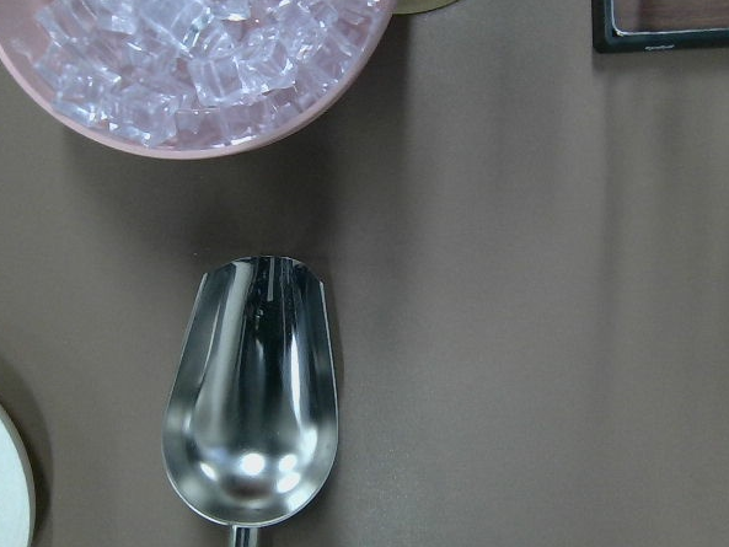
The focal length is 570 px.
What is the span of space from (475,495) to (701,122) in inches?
10.08

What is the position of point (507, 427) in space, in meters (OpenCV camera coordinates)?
(0.085, 0.092, 0.342)

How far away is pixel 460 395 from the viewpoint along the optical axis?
1.122 ft

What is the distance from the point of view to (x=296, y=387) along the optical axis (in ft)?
1.050

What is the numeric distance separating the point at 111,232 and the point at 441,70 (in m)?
0.223

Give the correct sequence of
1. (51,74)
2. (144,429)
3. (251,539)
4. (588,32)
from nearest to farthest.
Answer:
(51,74)
(251,539)
(588,32)
(144,429)

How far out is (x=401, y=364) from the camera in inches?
13.50

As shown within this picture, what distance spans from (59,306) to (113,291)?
1.43 inches

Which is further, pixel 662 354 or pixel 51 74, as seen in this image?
pixel 662 354

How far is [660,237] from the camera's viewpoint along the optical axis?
13.07 inches

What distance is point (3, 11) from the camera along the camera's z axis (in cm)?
25.7

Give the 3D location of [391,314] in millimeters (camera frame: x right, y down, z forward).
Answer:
(16, 24, 342)

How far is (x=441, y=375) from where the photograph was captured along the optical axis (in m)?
0.342

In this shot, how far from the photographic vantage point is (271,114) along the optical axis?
0.880 feet

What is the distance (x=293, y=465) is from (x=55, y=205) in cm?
21.4

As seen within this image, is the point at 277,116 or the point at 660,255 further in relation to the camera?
the point at 660,255

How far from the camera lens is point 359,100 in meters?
0.337

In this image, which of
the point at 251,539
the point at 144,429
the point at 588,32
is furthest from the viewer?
the point at 144,429

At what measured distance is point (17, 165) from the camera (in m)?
0.349

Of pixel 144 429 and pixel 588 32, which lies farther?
pixel 144 429

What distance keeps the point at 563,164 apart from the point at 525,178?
2.3 centimetres

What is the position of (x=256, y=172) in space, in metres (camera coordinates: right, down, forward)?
(-0.065, -0.061, 0.342)

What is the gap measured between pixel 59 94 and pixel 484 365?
264 mm
